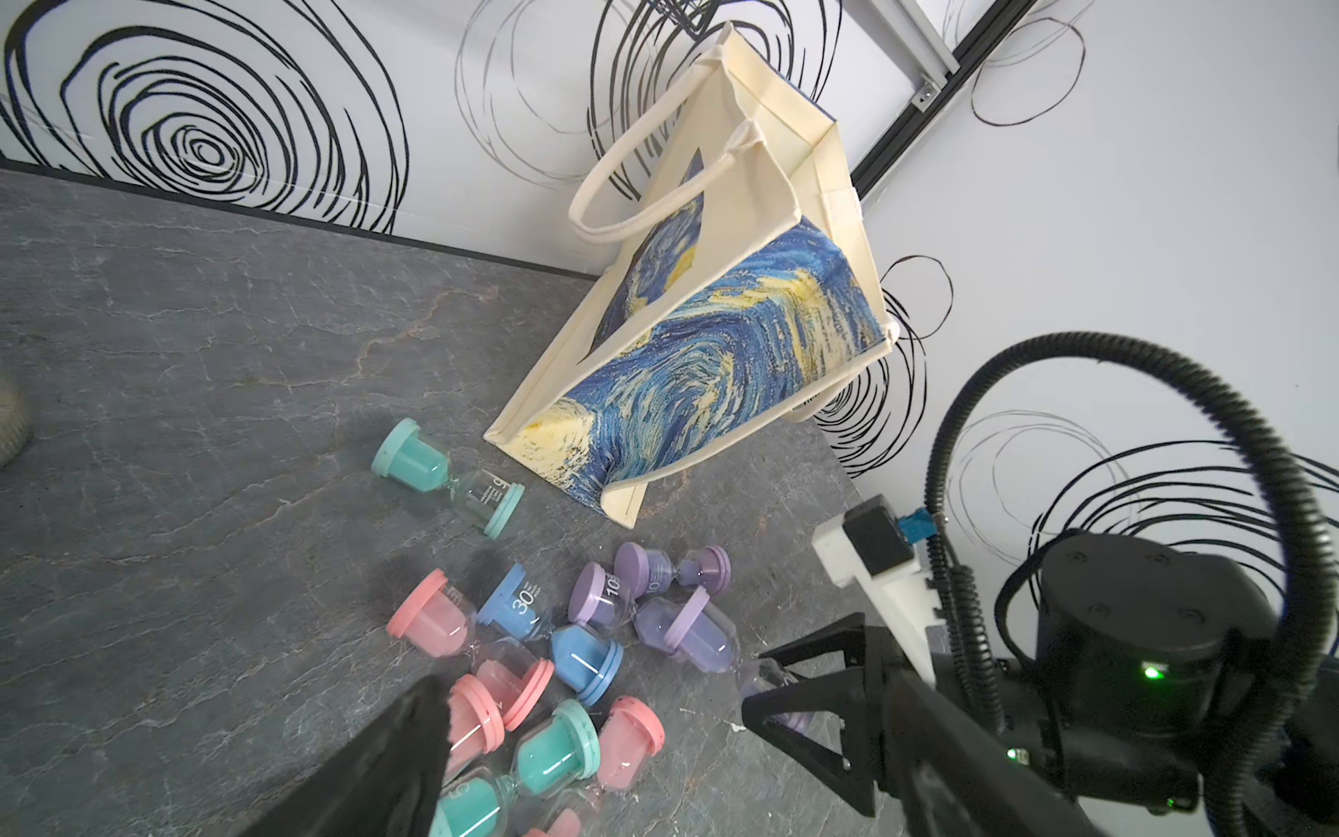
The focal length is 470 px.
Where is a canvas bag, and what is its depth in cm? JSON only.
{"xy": [732, 318], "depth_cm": 34.1}
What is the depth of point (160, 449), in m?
0.286
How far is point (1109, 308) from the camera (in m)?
0.557
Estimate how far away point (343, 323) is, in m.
0.401
